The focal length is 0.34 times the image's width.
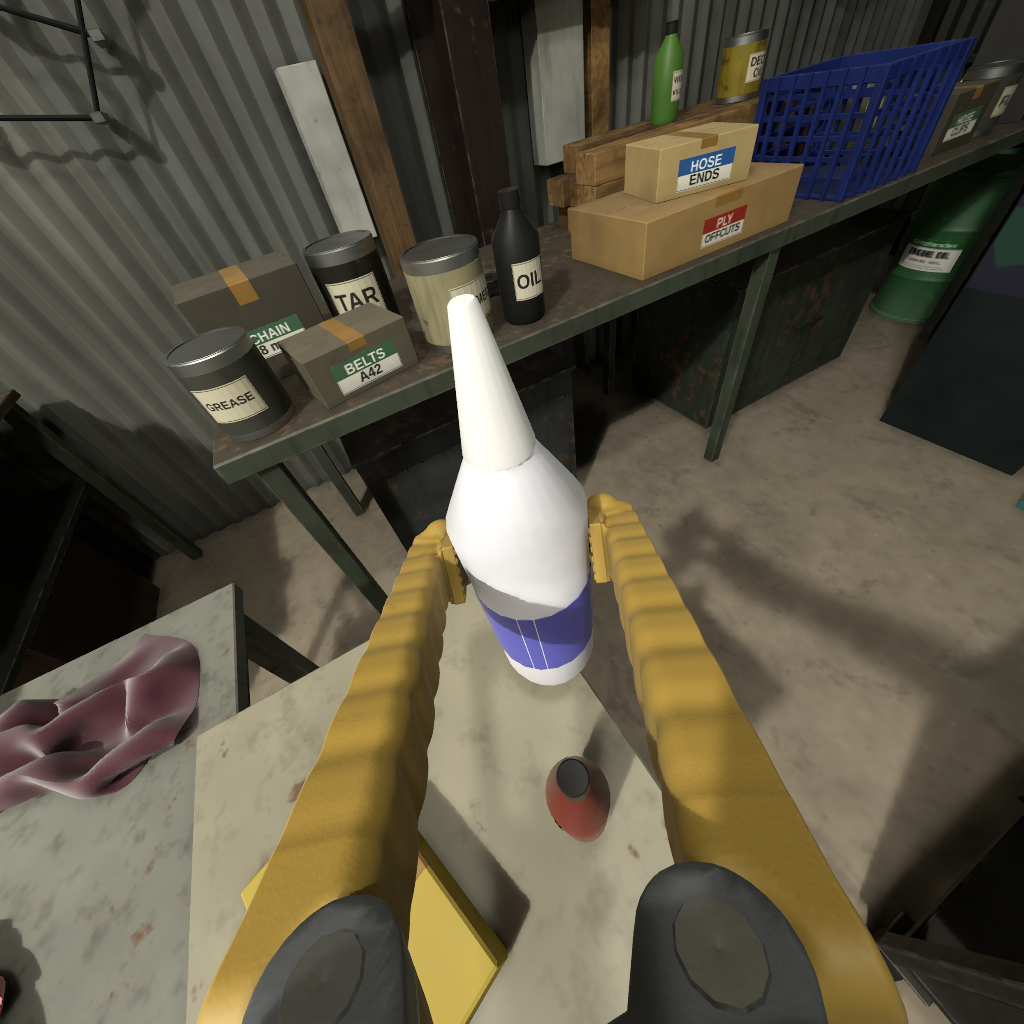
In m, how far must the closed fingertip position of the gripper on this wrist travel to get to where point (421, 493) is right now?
1.029

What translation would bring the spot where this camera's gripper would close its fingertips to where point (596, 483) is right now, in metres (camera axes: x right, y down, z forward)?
(0.352, -0.139, 1.436)

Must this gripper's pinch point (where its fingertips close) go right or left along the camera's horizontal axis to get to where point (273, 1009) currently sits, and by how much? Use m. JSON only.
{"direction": "left", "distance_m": 0.034}

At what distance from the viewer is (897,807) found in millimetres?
868

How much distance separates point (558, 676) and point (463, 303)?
9.81 inches

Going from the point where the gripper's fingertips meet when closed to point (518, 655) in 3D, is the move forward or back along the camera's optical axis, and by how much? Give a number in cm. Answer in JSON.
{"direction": "forward", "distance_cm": 2.7}

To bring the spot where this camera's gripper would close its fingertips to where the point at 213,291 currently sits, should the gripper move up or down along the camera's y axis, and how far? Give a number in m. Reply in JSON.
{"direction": "up", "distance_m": 0.451}

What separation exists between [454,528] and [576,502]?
0.058 m

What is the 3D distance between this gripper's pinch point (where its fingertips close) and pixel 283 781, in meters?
0.332

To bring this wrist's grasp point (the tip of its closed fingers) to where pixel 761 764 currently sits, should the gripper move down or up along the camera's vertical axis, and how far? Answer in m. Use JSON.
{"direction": "down", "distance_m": 0.024}

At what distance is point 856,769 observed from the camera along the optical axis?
0.921 m

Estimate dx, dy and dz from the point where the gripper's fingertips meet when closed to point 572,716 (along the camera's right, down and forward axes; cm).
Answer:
(4.6, 16.5, 11.7)

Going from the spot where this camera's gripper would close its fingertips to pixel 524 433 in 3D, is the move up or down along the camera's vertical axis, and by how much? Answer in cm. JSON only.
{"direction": "up", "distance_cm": 4.8}

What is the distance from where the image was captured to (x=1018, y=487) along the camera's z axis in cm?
133.6

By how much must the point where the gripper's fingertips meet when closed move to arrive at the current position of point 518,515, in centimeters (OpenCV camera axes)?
(-0.5, -1.6, -6.8)

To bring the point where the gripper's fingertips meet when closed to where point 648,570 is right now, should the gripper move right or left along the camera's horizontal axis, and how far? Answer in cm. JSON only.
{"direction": "right", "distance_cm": 4.1}

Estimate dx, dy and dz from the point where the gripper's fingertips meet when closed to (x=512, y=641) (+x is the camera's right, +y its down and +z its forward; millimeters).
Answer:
(-7, 63, 10)

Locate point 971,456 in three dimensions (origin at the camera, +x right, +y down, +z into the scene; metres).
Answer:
(1.684, -0.203, 1.438)

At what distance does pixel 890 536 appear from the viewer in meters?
1.293

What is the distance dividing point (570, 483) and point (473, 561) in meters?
0.058
